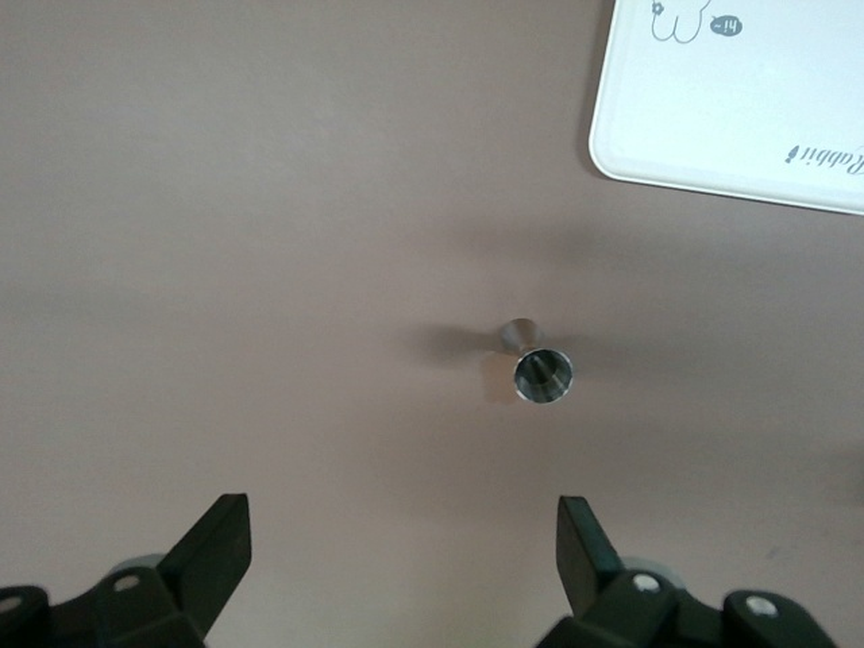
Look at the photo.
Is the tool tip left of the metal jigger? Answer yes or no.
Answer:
Yes.
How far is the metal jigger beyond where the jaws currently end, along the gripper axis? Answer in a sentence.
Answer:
Ignoring sideways offset, the metal jigger is ahead of the fingertips along the gripper's axis by 26.7 cm.
